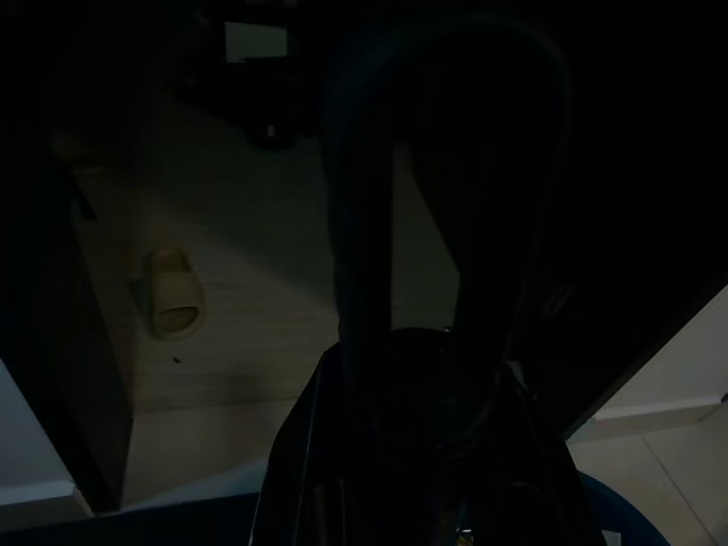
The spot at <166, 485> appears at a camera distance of 66.7 cm.
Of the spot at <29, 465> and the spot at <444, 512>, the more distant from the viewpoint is the spot at <29, 465>.
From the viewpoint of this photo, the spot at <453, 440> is 6.4 cm away.
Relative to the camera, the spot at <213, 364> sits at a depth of 82.0 cm.
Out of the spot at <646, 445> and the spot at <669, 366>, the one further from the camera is the spot at <646, 445>.
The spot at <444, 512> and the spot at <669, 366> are 80.9 cm apart.
